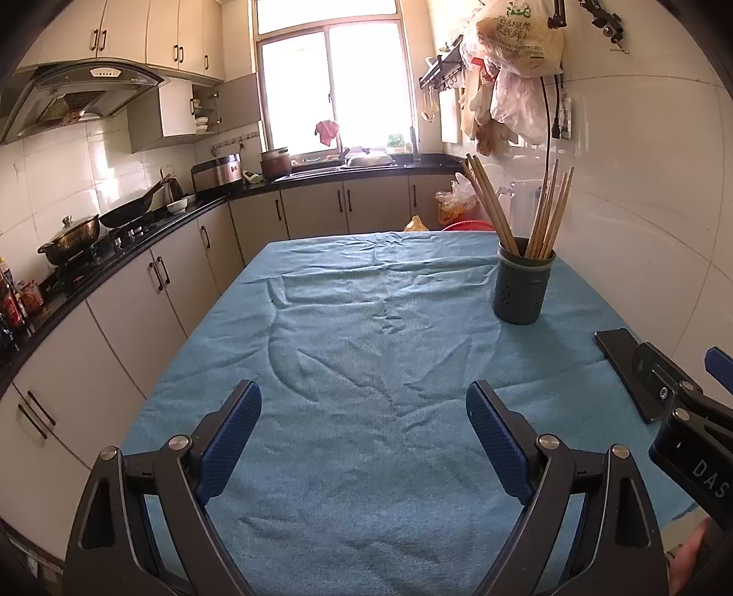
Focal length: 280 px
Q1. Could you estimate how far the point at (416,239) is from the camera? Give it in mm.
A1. 639

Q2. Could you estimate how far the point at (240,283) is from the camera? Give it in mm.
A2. 523

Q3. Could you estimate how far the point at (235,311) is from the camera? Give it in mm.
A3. 434

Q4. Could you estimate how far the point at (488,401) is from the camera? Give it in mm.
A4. 91

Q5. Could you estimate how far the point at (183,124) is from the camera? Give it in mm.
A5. 1246

